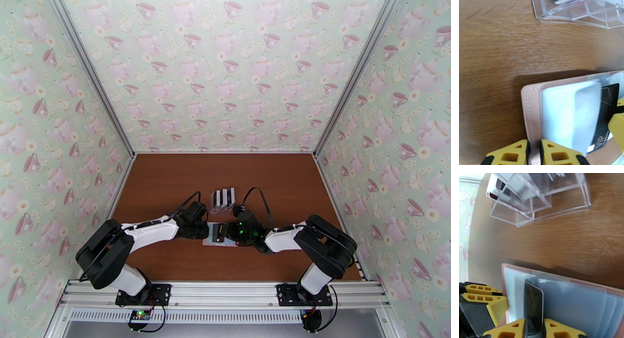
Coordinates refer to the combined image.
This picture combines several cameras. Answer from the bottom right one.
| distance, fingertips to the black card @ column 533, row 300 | 0.7 in |
